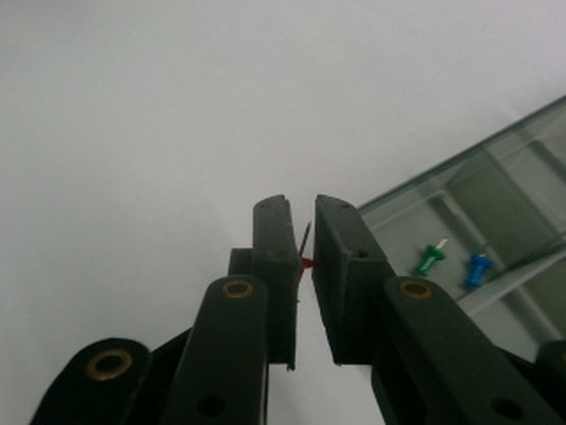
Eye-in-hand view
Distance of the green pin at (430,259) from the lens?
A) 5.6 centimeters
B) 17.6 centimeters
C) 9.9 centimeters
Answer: B) 17.6 centimeters
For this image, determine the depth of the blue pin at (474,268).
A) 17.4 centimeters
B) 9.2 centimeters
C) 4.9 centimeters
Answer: A) 17.4 centimeters
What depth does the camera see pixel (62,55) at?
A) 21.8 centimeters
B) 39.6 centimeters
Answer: A) 21.8 centimeters
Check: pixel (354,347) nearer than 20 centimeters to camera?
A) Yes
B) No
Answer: A) Yes
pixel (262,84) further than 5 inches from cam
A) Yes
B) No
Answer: A) Yes
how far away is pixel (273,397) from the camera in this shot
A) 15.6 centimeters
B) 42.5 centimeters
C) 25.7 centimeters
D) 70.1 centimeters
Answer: A) 15.6 centimeters
